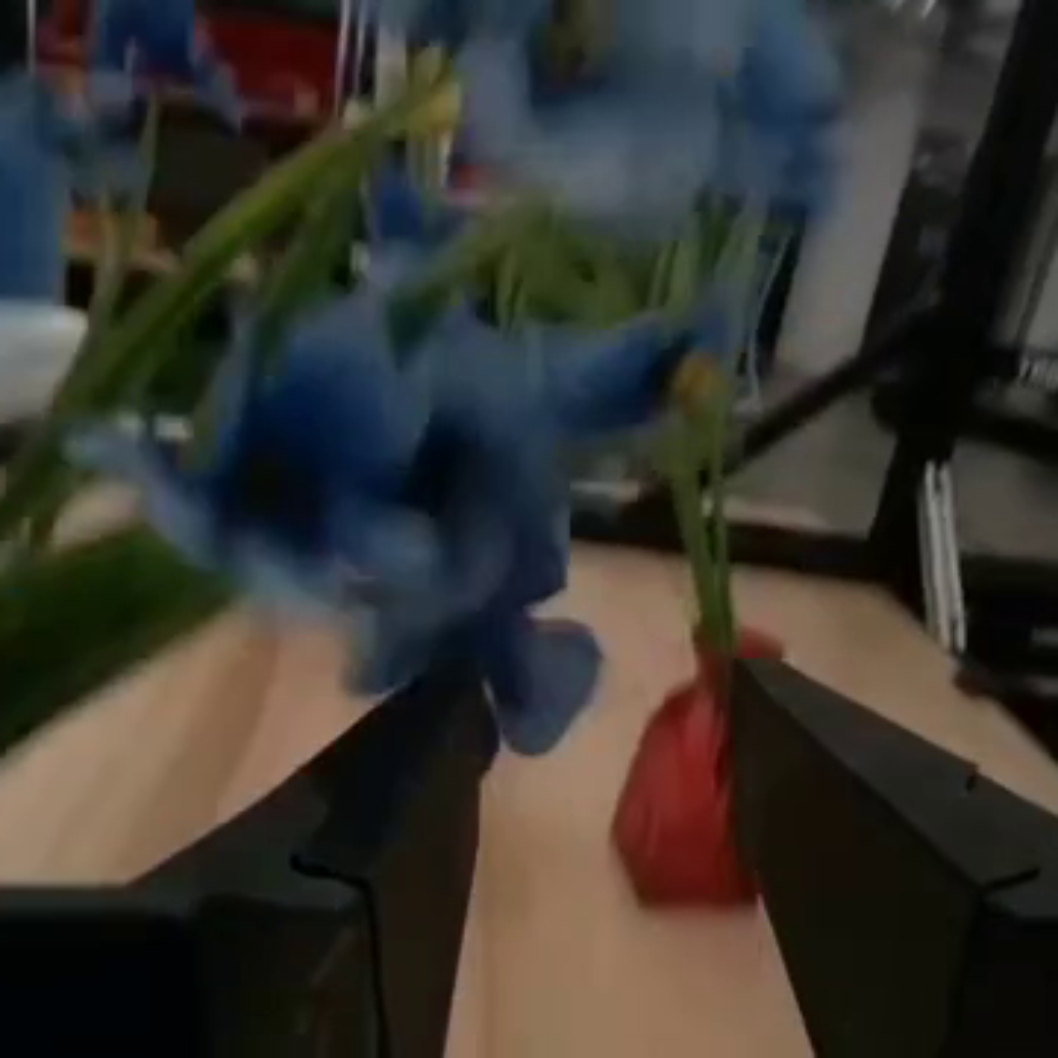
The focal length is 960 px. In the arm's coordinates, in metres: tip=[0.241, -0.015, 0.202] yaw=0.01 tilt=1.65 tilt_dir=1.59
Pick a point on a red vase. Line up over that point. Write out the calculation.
Red vase: pixel (677, 847)
Where the gripper would land: below the picture
Gap right in the picture ≈ 0.077 m
Gap up in the picture ≈ 0.240 m
Picture right, in the arm's axes = (cos(yaw), sin(yaw)) = (cos(0.01), sin(0.01)) = (1.000, 0.010)
Picture up, in the arm's axes = (-sin(yaw), cos(yaw)) = (-0.010, 1.000)
Move = gap right × picture right + gap up × picture up = 0.077 × (1.000, 0.010) + 0.240 × (-0.010, 1.000) = (0.075, 0.241) m
New position = tip + move = (0.241, -0.015) + (0.075, 0.241) = (0.316, 0.226) m
Length of the move = √(0.075² + 0.241²) = 0.252 m
Lined up before moving (within 0.02 m)? 0.252 ≥ 0.02, so no
